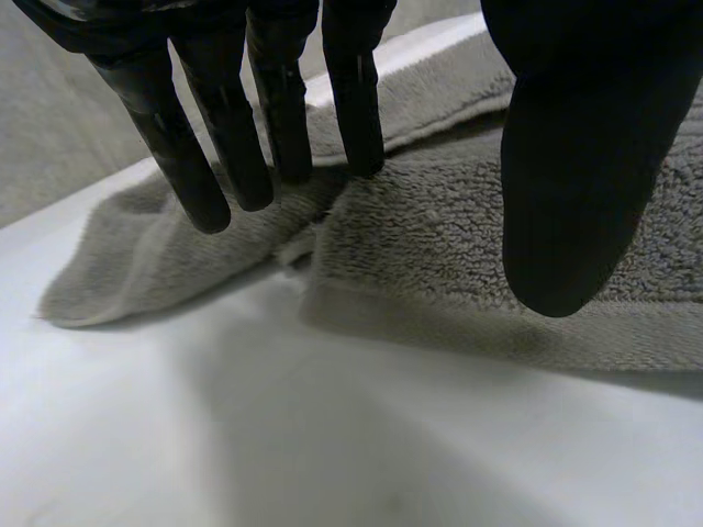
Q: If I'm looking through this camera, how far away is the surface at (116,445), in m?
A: 0.228 m
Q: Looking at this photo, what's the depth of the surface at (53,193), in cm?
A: 53.8 cm
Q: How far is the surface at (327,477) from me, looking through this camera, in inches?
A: 7.7 in
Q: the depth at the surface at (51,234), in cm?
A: 45.5 cm
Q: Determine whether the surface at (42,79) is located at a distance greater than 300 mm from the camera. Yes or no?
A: yes
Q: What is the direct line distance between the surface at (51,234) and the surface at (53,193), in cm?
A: 11.5 cm
